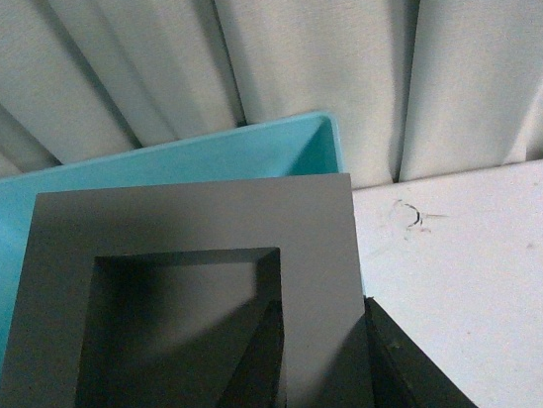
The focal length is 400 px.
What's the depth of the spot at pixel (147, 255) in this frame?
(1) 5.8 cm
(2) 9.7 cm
2
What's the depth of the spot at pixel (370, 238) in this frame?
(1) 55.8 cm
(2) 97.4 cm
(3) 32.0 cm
3
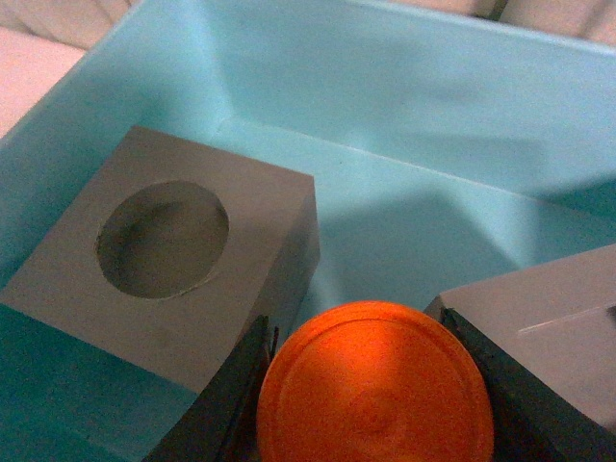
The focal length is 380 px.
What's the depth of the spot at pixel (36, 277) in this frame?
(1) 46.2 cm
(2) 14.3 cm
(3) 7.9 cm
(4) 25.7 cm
2
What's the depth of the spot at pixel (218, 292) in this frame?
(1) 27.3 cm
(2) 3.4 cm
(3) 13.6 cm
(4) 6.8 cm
3
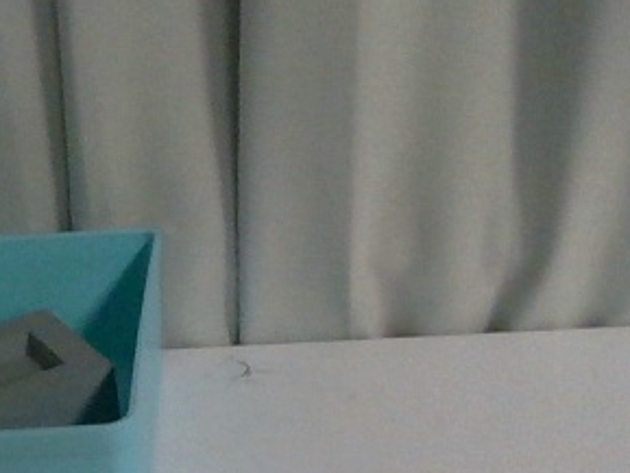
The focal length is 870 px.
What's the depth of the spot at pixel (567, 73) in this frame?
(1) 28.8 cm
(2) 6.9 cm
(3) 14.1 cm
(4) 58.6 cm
4
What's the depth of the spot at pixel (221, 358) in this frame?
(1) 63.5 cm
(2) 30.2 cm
1
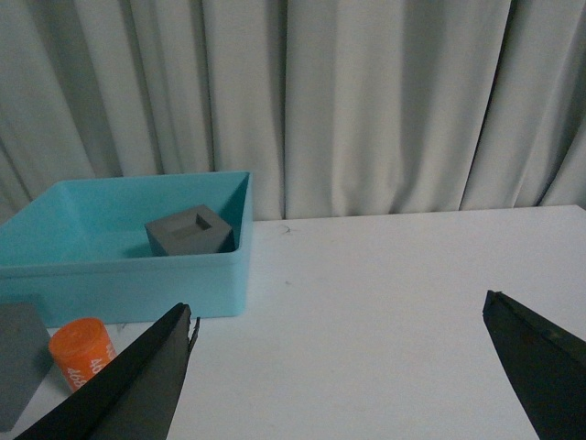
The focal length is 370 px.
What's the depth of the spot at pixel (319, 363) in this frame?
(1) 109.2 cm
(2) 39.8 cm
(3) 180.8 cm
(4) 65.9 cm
2
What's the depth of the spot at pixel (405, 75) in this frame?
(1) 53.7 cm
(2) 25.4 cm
1
